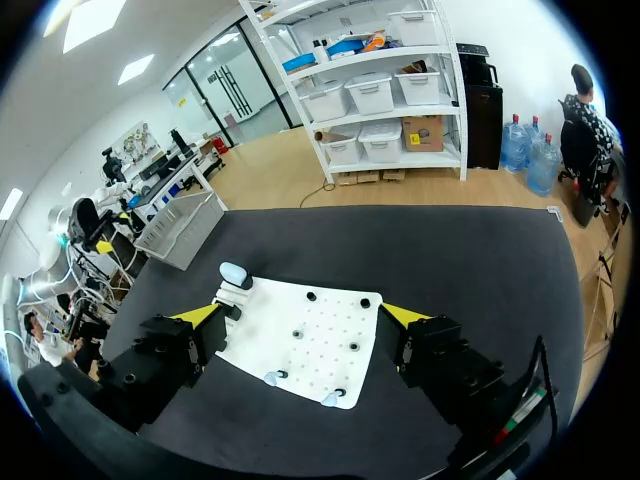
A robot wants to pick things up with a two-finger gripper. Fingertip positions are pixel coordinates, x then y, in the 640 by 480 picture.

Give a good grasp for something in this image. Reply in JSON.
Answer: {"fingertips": [[257, 382], [299, 376]]}

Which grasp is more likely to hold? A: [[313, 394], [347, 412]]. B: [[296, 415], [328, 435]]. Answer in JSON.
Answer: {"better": "A", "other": "misses"}

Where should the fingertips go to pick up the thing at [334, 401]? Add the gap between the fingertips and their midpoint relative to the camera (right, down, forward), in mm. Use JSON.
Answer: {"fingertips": [[313, 386], [353, 410]], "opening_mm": 59, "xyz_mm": [29, 191, 188]}

